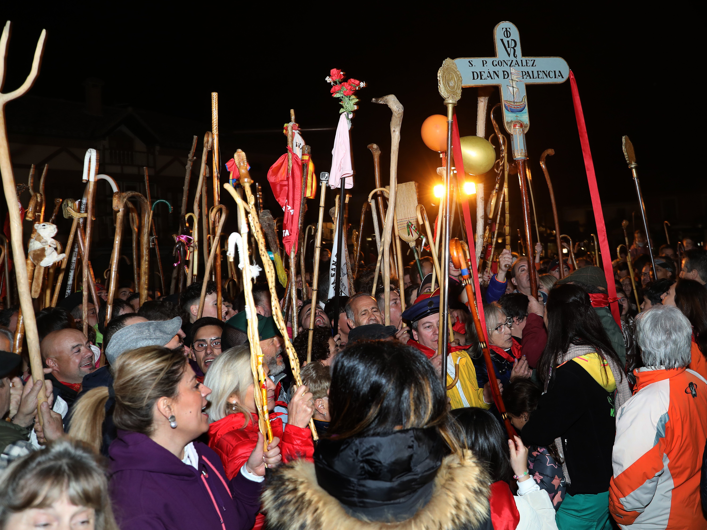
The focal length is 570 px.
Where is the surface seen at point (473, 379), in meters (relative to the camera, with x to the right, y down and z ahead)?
(0.82, 0.78, 3.86)

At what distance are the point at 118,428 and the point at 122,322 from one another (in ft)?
5.69

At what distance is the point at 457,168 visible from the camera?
12.3 ft

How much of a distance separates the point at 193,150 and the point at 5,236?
2323 mm

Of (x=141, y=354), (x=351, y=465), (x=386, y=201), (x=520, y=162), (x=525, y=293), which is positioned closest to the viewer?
(x=351, y=465)

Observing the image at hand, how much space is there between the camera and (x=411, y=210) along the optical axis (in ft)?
18.0

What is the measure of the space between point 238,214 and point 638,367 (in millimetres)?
2264

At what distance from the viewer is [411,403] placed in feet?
5.07

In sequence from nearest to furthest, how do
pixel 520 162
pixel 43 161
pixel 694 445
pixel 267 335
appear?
pixel 694 445 < pixel 267 335 < pixel 520 162 < pixel 43 161

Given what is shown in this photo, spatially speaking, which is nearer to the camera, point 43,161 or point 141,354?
point 141,354

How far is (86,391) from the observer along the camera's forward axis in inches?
116

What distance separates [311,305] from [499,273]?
8.97ft

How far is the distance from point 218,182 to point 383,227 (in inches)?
71.2

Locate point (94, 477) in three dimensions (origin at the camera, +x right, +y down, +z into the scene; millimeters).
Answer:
(-702, 577, 1557)

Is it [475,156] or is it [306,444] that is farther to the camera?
[475,156]

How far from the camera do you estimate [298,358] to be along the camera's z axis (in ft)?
12.7

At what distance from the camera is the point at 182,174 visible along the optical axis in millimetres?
26312

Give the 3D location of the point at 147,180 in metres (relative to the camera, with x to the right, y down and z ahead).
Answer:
(-2.47, -1.01, 6.86)

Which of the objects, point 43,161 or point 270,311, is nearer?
point 270,311

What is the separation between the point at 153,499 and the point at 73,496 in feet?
1.55

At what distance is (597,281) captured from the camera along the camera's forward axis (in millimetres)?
4443

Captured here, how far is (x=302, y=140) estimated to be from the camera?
412 centimetres

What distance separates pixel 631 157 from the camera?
535 centimetres
